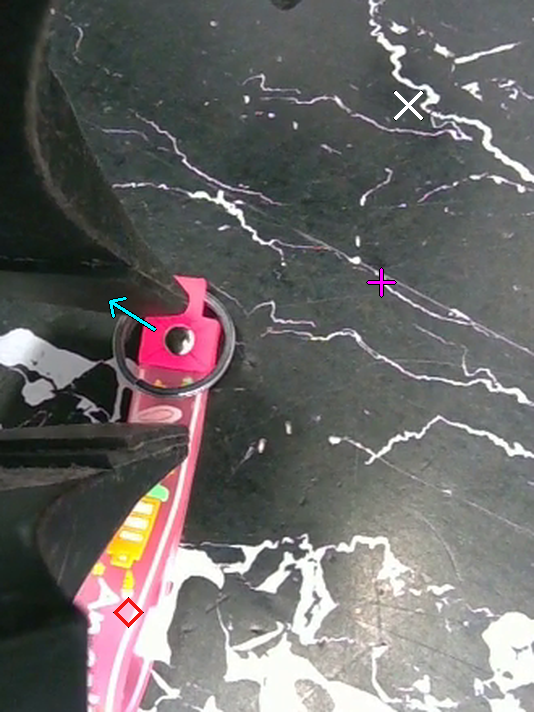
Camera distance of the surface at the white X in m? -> 0.182 meters
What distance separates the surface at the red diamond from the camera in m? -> 0.135 meters
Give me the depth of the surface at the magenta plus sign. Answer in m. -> 0.165 meters
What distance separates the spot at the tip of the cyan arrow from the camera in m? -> 0.107 meters
